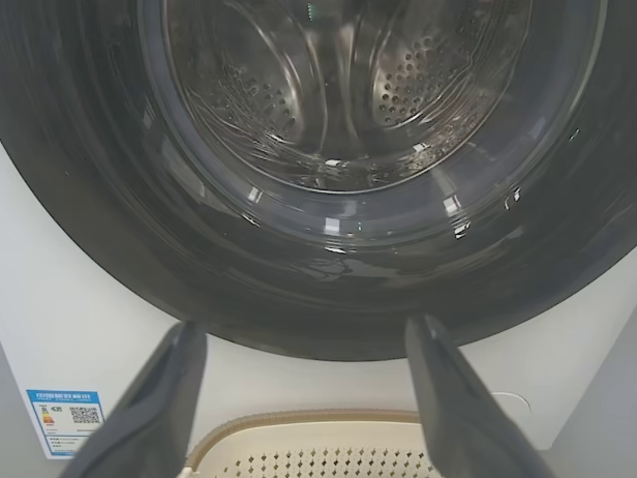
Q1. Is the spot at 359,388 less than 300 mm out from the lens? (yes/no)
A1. No

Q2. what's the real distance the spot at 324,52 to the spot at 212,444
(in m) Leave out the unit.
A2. 0.336

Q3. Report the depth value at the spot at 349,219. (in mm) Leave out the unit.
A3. 418

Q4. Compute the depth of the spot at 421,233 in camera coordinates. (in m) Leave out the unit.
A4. 0.405

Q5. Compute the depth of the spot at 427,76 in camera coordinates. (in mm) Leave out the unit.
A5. 390

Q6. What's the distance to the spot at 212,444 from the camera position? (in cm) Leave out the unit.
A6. 44.4

